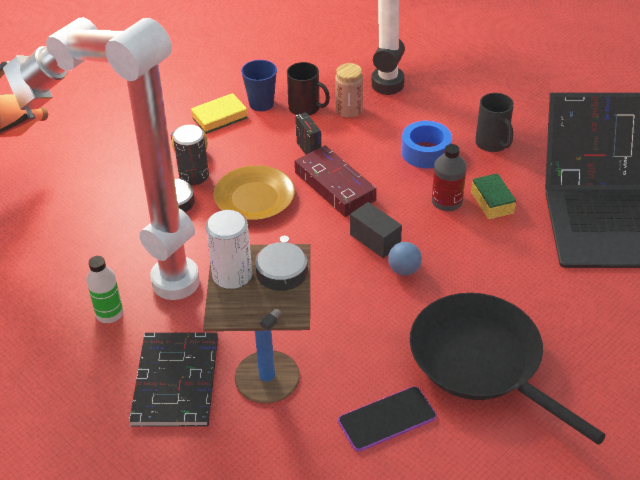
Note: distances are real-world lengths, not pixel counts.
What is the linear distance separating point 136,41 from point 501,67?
1.19 meters

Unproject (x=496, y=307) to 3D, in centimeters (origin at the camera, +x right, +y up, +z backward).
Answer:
(33.3, -12.7, -187.8)

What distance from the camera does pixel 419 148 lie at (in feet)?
7.16

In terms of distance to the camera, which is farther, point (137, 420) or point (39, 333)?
point (39, 333)

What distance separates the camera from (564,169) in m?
2.12

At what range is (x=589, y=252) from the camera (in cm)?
200.0

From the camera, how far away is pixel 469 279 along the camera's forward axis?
1.97 m

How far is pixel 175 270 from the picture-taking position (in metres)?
1.91

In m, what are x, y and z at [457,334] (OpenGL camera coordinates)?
(0.258, -0.177, -1.866)

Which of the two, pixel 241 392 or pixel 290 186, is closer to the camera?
pixel 241 392

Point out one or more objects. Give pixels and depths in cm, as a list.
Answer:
- box (335, 180): 212.9 cm
- sponge (219, 113): 231.5 cm

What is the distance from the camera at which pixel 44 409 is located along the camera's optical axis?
1767 mm

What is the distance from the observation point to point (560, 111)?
82.60 inches

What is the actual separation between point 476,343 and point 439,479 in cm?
29.9

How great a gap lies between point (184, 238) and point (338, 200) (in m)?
0.38

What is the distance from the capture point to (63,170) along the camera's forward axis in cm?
222.6

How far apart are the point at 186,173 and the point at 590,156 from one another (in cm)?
86.5

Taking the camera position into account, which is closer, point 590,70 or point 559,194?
point 559,194
